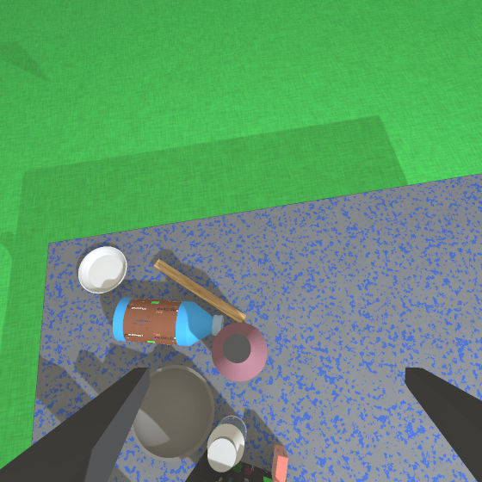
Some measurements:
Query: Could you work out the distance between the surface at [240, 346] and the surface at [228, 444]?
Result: 10.3 cm
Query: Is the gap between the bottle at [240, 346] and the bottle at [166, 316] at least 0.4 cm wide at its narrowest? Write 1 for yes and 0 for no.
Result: 1
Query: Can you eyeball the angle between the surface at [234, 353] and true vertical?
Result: 90°
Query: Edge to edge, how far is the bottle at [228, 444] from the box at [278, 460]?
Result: 4.2 cm
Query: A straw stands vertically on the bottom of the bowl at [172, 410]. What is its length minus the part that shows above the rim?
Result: 2.8 cm
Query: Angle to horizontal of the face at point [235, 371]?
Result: 58°
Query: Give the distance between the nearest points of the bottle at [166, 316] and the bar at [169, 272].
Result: 1.3 cm
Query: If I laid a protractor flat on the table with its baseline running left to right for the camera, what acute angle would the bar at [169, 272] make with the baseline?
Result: 33°
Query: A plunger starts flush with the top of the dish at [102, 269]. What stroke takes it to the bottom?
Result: 1.3 cm
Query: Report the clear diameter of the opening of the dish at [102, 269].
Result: 8.1 cm
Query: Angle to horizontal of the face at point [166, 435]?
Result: 25°
